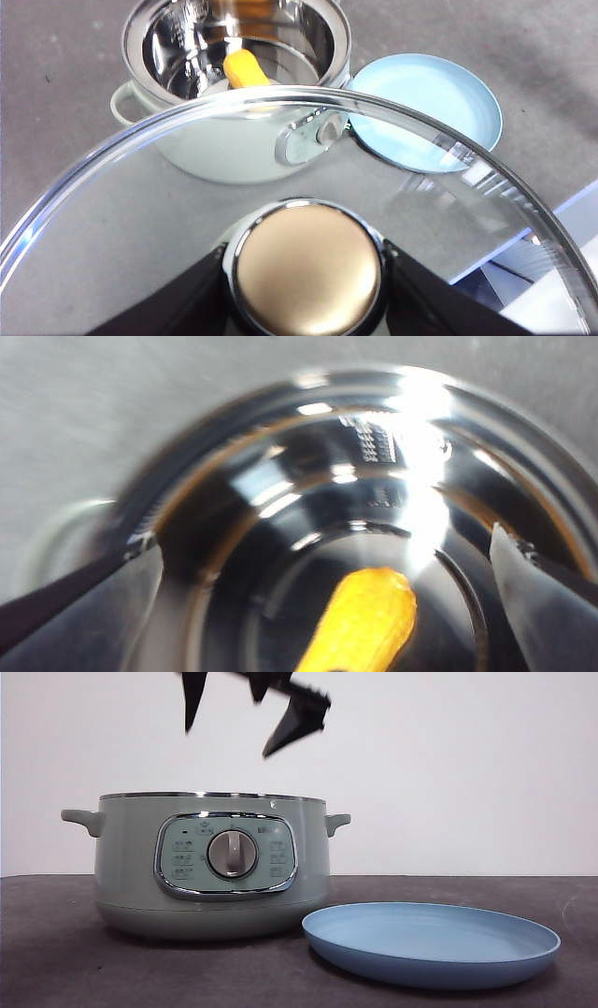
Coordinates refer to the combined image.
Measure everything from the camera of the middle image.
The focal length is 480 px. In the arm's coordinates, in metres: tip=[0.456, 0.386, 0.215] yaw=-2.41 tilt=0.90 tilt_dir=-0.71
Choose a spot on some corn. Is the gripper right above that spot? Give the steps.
Corn: at (365, 622)
Spot straight below the gripper: (365, 622)
Error right in the picture ≈ 0.000 m
Error up in the picture ≈ 0.000 m
Picture right, in the arm's axes = (cos(yaw), sin(yaw)) = (cos(-2.41), sin(-2.41)) = (-0.744, -0.668)
Picture up, in the arm's axes = (-sin(yaw), cos(yaw)) = (0.668, -0.744)
Move = error right · picture right + error up · picture up = 0.000 · (-0.744, -0.668) + 0.000 · (0.668, -0.744) = (0.000, 0.000) m
Target = tip + move = (0.456, 0.386) + (0.000, 0.000) = (0.456, 0.386) m
Distance to move = √(0.000² + 0.000²) = 0.000 m
Lined up (within 0.02 m)? 0.000 < 0.02, so yes
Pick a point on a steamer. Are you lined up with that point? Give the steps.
Steamer: at (407, 392)
Spot straight below the gripper: (365, 622)
Error right in the picture ≈ 0.027 m
Error up in the picture ≈ 0.091 m
Picture right, in the arm's axes = (cos(yaw), sin(yaw)) = (cos(-2.41), sin(-2.41)) = (-0.744, -0.668)
Picture up, in the arm's axes = (-sin(yaw), cos(yaw)) = (0.668, -0.744)
Move = error right · picture right + error up · picture up = 0.027 · (-0.744, -0.668) + 0.091 · (0.668, -0.744) = (0.041, -0.086) m
Target = tip + move = (0.456, 0.386) + (0.041, -0.086) = (0.497, 0.300) m
Distance to move = √(0.041² + (-0.086)²) = 0.095 m
Lined up (within 0.02 m)? 0.095 ≥ 0.02, so no
